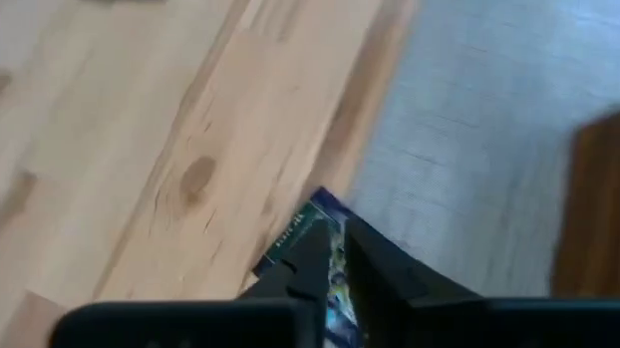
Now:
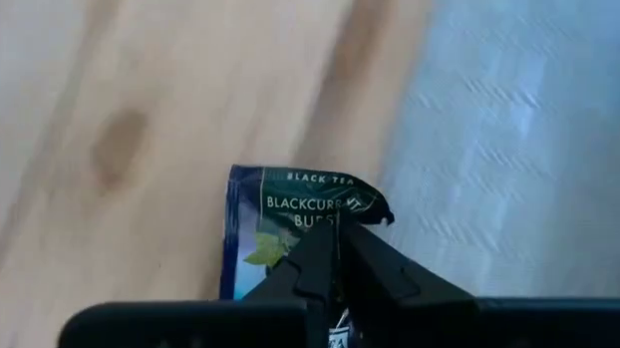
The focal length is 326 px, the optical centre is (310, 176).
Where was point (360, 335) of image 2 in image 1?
on the gripper
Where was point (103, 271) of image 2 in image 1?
[190, 262]
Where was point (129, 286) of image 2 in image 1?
[205, 272]
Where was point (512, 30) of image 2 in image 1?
[439, 124]
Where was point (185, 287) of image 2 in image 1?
[240, 273]
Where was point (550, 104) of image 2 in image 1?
[461, 169]
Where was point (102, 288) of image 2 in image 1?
[189, 272]
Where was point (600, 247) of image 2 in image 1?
[488, 256]
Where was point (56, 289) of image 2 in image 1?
[162, 272]
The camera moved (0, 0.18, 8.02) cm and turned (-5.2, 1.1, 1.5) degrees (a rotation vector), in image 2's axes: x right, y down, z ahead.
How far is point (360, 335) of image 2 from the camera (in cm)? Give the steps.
In image 1: it moves with the camera, so can't triangulate
Estimated depth ≈ 8.3 cm
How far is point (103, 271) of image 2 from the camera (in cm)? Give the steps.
In image 1: (190, 262)
Lens distortion: small
With the camera's turn undone = (190, 262) rotated by (5.2, -1.1, -1.5) degrees = (187, 235)
Shift in x = 187 - 103 = 84 px
Pixels from centre = 187 - 310 = -123 px
Depth = (focal length · move right - pixels from centre · move ahead) / shift = (326 · 0 - (-123) · 8.02) / 84 = (0 - (-986.46)) / 84 = 986.46 / 84 = 11.7 cm
